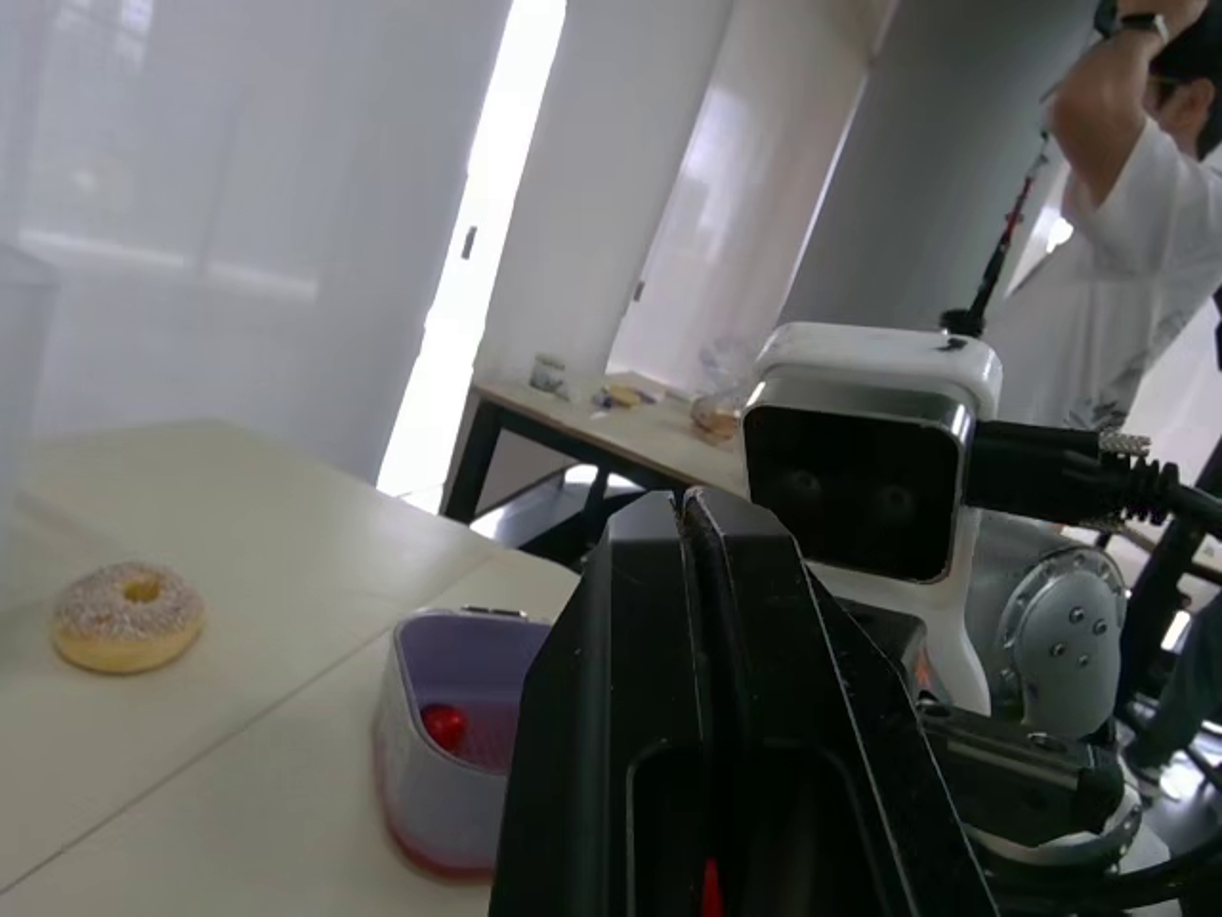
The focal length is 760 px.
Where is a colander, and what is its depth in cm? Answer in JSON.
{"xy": [407, 717], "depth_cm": 36.1}
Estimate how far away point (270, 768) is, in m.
0.398
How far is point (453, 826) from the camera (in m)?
0.351
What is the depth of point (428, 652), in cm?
46.2
